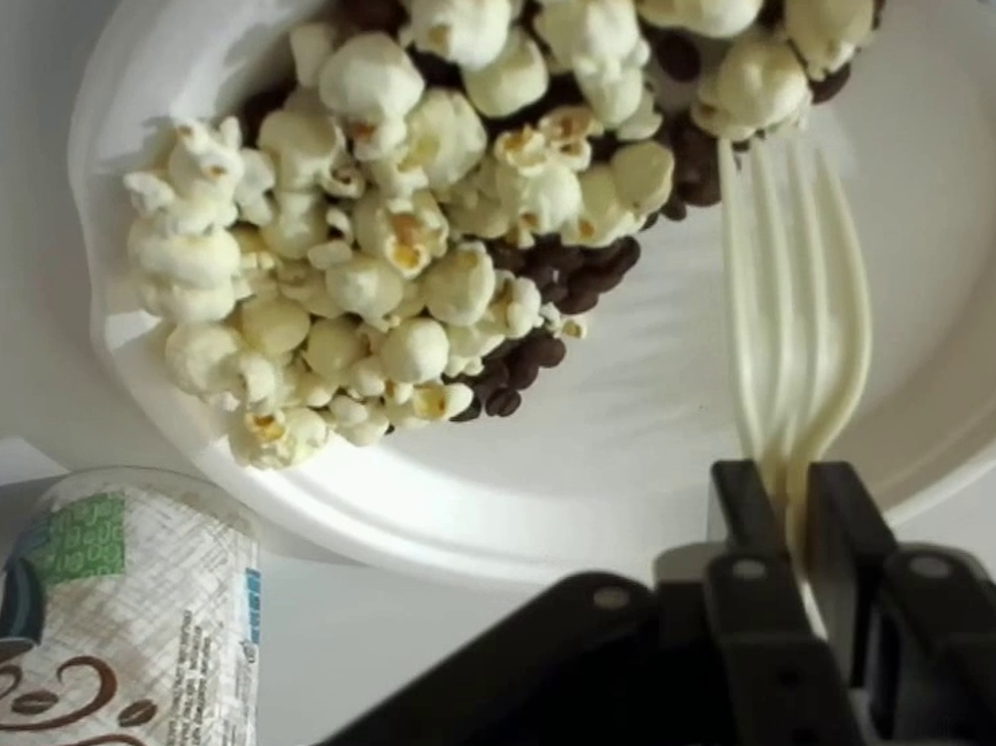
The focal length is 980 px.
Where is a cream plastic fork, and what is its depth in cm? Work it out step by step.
Position in the image: (798, 313)
Endpoints: (788, 135), (808, 472)
Apparent span = √((808 - 788)² + (472 - 135)²) = 338 px
Physical span ≈ 5.9 cm
Depth = focal length · physical span / apparent span = 980 · 5.9 / 338 = 17.1 cm
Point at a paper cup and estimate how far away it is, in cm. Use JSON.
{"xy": [53, 714], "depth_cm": 21.1}
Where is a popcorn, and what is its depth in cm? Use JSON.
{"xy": [377, 274], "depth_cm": 18.1}
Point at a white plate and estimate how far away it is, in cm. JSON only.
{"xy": [551, 493], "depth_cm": 28.3}
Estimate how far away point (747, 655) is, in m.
0.10
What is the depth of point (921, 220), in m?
0.21
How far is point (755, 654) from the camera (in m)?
0.10
